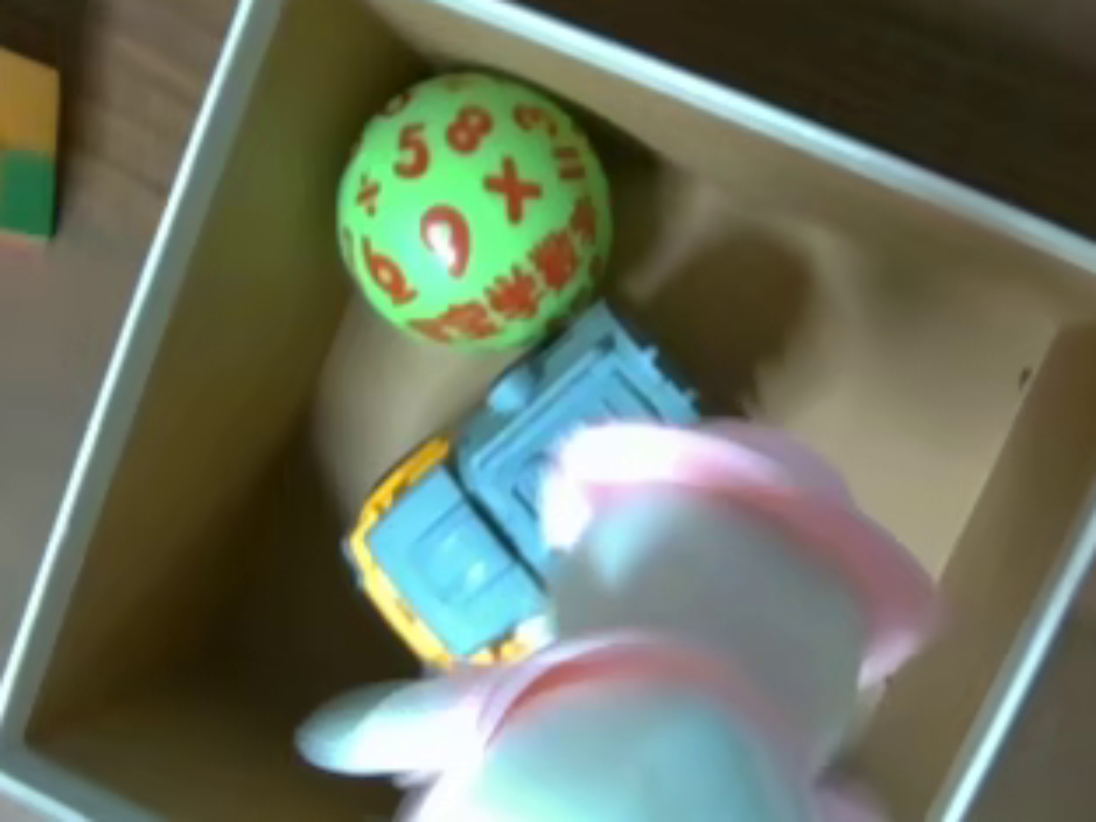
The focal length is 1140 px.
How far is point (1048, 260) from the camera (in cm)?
20.5
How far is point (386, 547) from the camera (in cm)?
25.5
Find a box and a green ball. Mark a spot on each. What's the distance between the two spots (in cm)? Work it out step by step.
Box: at (877, 309), depth ~ 29.9 cm
Green ball: at (470, 204), depth ~ 24.5 cm
Gap in the image plane ~ 10.1 cm
Depth gap = 29.9 - 24.5 = 5.4 cm
Distance = sqrt(gap in the image plane**2 + depth gap**2) = sqrt(10.1**2 + 5.4**2) = 11.5 cm
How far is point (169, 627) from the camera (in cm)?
29.3
